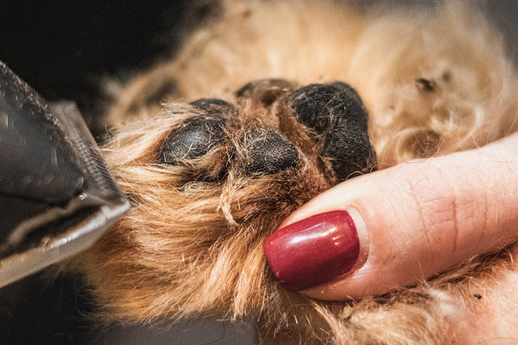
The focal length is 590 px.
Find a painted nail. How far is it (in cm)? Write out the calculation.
Location: (313, 250)
Opposite edges: (270, 268), (356, 231)
Size in the image = √((356 - 270)² + (268 - 231)²) = 94 px
Physical size ≈ 1.4 cm
Distance from the camera = focal length · physical size / size in the image = 590 · 1.4 / 94 = 8.8 cm
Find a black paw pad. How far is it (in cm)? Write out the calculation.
Location: (337, 125)
Opposite edges: (311, 84), (366, 171)
Size in the image = √((366 - 311)² + (171 - 84)²) = 103 px
Physical size ≈ 1.6 cm
Distance from the camera = focal length · physical size / size in the image = 590 · 1.6 / 103 = 9.2 cm
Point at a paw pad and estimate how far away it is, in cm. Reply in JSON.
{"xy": [268, 152], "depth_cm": 8.9}
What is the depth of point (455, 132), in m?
0.11
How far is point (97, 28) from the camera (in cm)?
10.9
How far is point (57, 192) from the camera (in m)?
0.08
